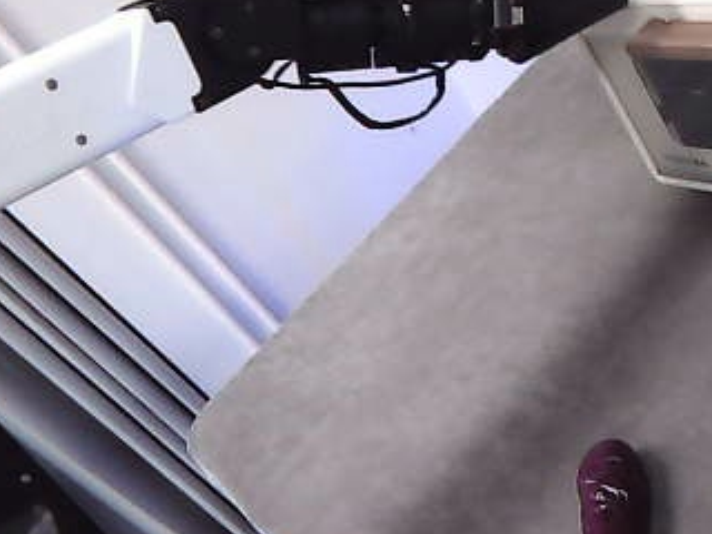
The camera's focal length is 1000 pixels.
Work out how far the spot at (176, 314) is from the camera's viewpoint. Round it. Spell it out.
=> Five feet
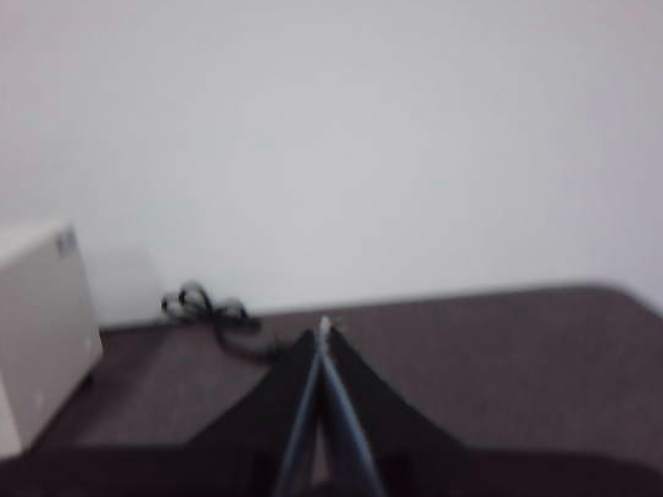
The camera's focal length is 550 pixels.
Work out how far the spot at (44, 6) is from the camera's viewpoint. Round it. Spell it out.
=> Two feet
